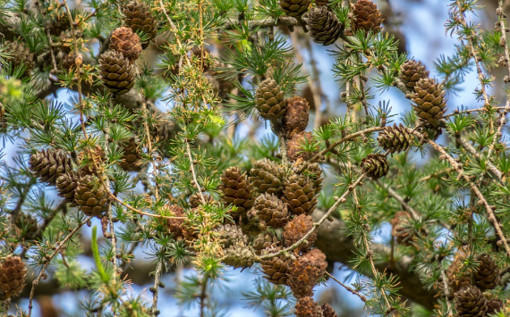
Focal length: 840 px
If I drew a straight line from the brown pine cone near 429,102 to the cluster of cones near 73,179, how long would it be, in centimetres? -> 22.2 cm
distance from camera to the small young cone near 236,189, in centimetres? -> 50.5 cm
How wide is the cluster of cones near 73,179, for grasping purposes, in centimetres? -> 3.7 cm
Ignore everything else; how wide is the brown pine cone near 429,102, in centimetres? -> 2.0 cm
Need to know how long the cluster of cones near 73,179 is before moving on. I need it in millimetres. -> 55 mm
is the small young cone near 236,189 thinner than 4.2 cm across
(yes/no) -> yes
